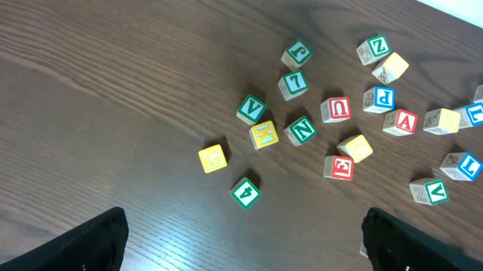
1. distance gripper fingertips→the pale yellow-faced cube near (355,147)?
11.2 in
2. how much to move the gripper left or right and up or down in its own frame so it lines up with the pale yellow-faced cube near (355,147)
right: 6.0 in, down: 3.5 in
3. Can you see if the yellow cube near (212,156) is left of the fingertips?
yes
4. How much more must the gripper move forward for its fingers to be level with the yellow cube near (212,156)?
8.0 in
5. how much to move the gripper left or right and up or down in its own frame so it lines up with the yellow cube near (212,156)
left: 1.6 in, down: 3.7 in
